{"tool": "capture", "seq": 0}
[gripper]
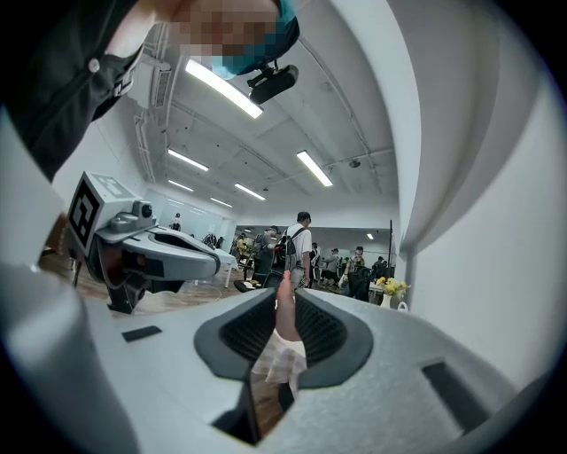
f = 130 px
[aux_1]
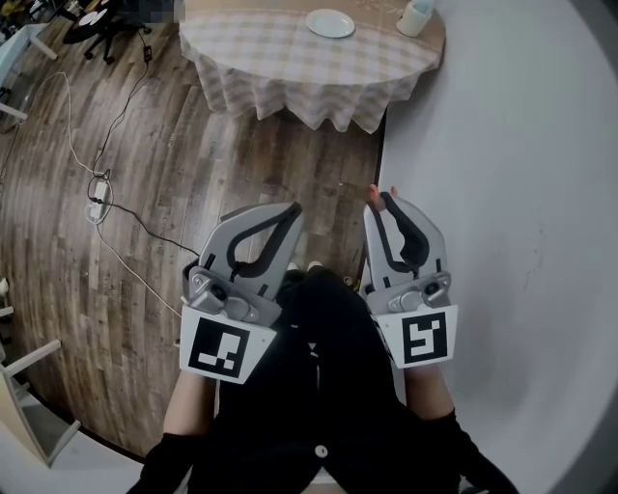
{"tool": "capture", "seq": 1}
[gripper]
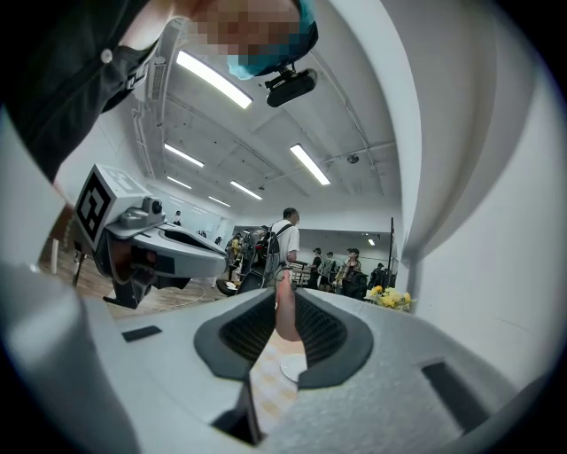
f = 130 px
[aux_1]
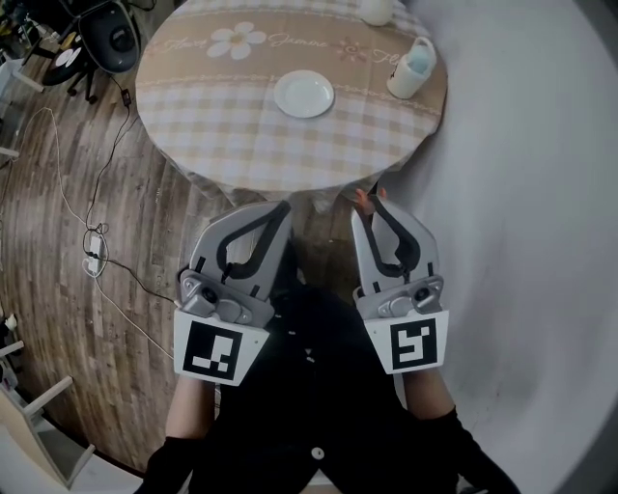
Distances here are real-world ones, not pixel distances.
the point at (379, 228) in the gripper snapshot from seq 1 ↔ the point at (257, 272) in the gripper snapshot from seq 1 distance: 2.95m.
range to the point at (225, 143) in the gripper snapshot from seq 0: 3.30m.
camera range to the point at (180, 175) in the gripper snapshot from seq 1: 5.31m.
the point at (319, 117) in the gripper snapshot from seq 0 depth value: 1.77m.
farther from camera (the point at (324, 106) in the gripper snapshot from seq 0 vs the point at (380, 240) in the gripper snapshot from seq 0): The point at (380, 240) in the gripper snapshot from seq 0.
